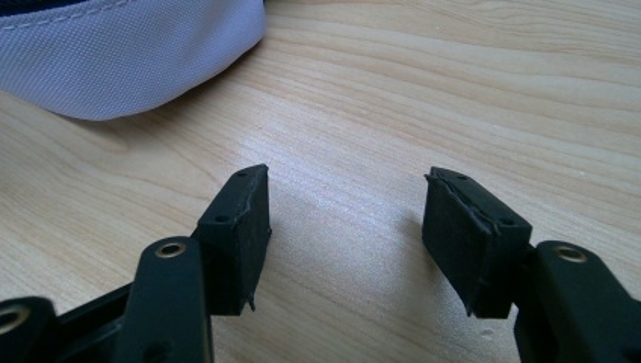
Operator: Is the gap between the camera and the spot at (345, 70) smaller than 0.33 meters?
Robot: Yep.
Operator: Find the distance between the spot at (70, 142) and the camera. Round it. Use a full sentence.
Robot: The spot at (70, 142) sits 0.13 meters from the camera.
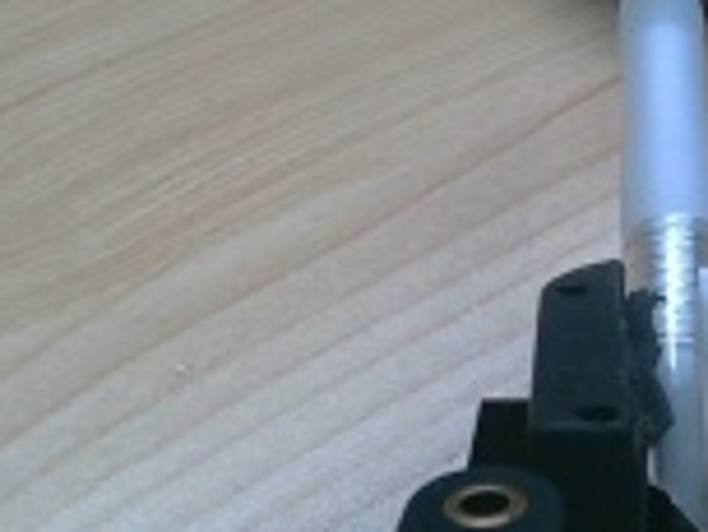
Operator: Is the gap between the camera and the spot at (478, 525) smaller than 0.05 meters?
Robot: Nope.
Operator: Find the distance between the spot at (534, 2) and the camera. Round it. Use a full sentence.
Robot: The spot at (534, 2) sits 0.20 meters from the camera.
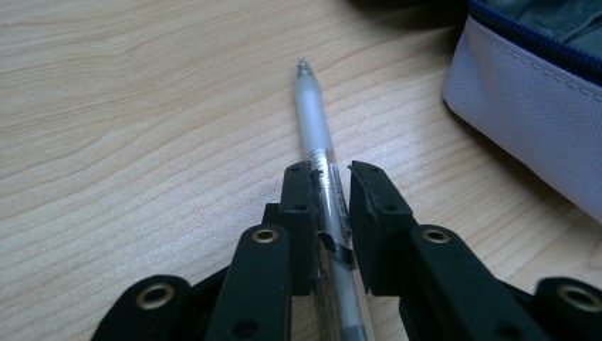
Operator: Is the gap between the camera and the frosted grip at (313, 112) smaller than 0.097 meters?
Robot: Nope.
Operator: Find the distance between the spot at (405, 70) and the camera. Round it. Use a full sentence.
Robot: The spot at (405, 70) sits 0.15 meters from the camera.
